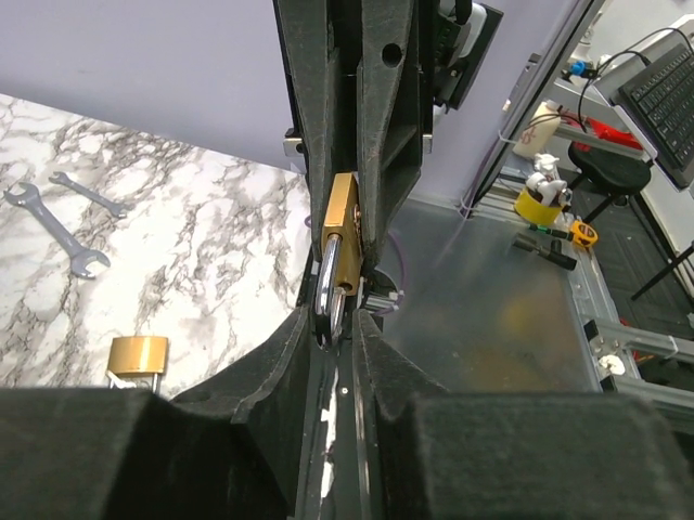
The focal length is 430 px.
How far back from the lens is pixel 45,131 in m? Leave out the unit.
0.757
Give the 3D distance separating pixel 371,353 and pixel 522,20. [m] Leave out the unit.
0.721
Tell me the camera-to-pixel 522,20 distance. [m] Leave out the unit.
0.643
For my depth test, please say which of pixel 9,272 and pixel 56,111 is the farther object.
pixel 56,111
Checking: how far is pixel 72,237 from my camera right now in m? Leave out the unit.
0.628
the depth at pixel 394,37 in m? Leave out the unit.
0.164
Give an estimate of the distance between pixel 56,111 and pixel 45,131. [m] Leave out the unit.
0.066
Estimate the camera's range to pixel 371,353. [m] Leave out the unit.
0.100
